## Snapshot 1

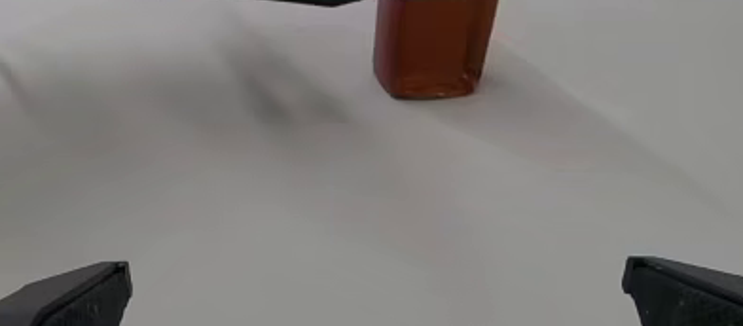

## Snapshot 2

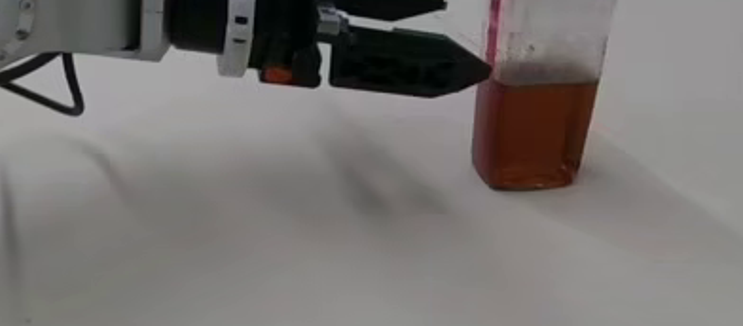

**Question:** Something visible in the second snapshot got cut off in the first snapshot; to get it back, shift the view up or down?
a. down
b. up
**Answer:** b

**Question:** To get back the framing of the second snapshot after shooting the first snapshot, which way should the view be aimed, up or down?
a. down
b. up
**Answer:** b

